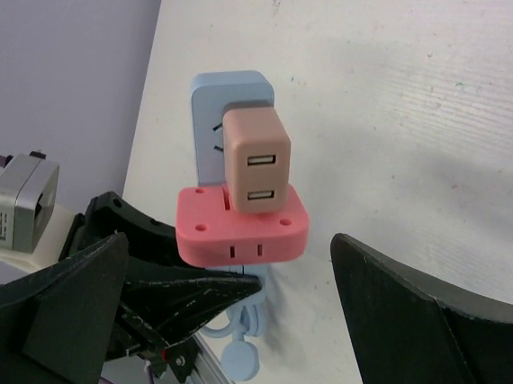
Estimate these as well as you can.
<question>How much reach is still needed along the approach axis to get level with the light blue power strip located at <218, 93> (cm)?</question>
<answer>6.5 cm from the fingertips.</answer>
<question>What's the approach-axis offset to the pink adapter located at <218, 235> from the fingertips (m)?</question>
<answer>Around 0.008 m to go.</answer>
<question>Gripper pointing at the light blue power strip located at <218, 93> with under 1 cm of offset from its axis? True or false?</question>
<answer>False.</answer>
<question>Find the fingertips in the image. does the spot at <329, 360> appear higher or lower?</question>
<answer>In the image, the spot at <329, 360> appears lower than the fingertips.</answer>
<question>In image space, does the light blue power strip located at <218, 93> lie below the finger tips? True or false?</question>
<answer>False.</answer>
